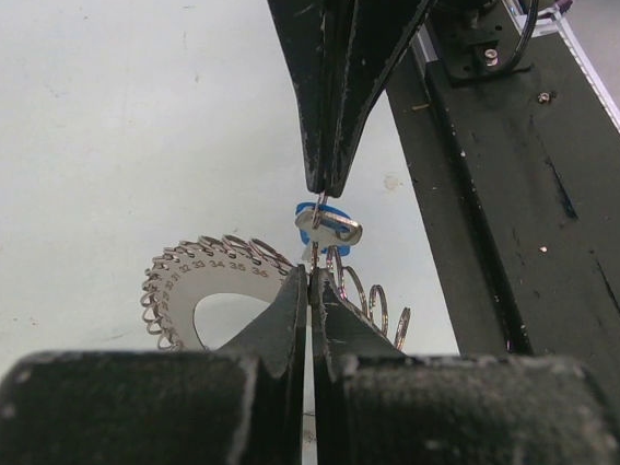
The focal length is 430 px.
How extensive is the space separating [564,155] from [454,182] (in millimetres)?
81

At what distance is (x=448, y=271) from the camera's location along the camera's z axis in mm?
294

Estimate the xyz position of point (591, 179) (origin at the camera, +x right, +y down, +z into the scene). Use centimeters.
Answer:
(20.2, -3.8, 30.2)

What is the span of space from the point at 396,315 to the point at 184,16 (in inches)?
14.12

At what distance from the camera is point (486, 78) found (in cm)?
34.8

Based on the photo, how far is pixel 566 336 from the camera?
0.854ft

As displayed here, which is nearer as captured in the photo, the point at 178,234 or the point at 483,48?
the point at 178,234

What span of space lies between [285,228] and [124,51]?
10.15 inches

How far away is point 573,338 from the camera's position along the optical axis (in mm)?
259

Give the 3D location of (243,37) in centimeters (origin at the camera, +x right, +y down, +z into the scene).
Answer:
(-6.4, -18.6, 40.5)

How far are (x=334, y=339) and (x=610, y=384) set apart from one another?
0.799ft

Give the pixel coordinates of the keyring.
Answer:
[196,282]

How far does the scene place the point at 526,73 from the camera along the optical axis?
0.349 metres

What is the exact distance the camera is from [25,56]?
0.424 meters

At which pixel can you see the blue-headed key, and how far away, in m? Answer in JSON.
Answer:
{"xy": [329, 224], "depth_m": 0.158}

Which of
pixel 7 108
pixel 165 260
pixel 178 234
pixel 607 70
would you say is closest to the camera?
pixel 165 260

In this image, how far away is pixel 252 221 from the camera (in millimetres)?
319

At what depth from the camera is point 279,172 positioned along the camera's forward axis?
1.100 feet

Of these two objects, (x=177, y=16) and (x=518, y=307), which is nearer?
(x=518, y=307)
